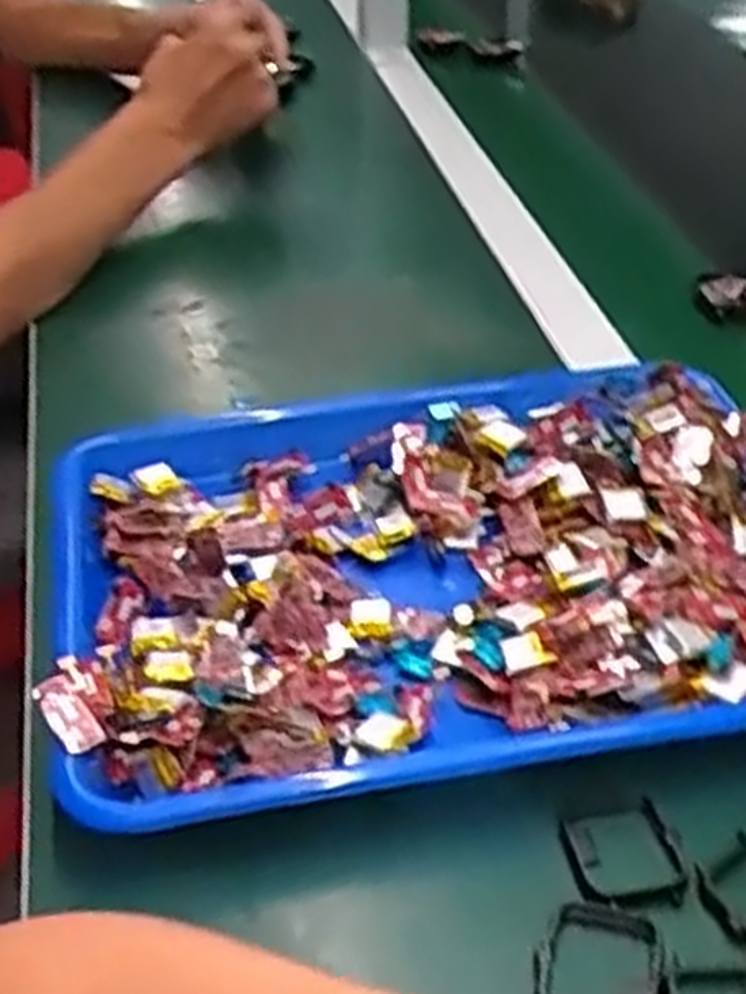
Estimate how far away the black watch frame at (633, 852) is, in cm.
44.1
